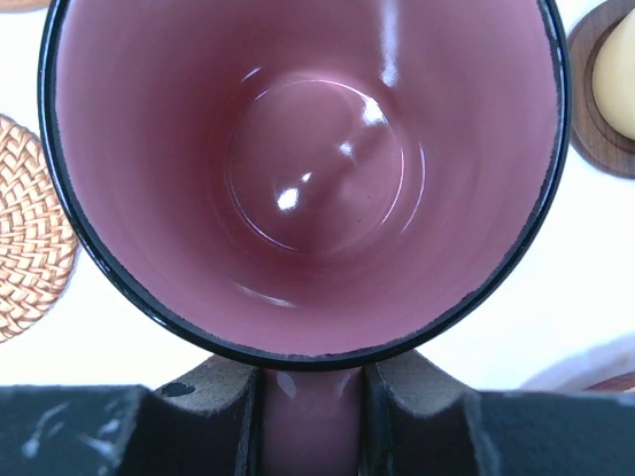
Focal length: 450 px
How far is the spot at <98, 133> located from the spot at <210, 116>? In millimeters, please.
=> About 43 millimeters
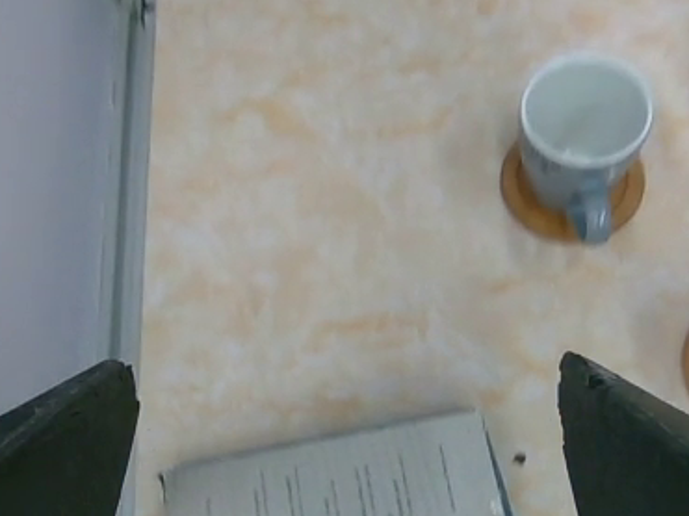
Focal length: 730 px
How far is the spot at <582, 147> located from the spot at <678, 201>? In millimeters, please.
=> About 91 millimeters
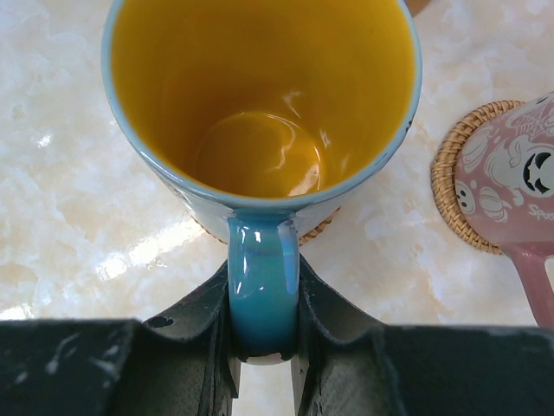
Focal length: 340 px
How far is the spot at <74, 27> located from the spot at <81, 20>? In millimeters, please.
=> About 7 millimeters
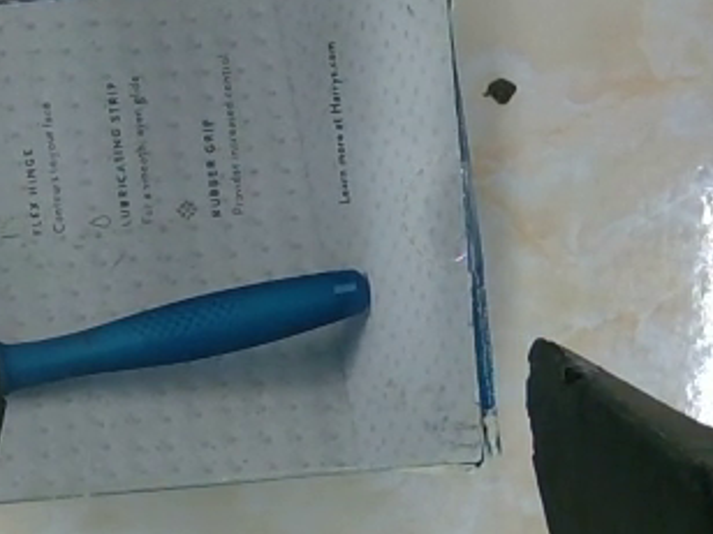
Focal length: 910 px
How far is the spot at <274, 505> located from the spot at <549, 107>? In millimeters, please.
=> About 124 millimeters
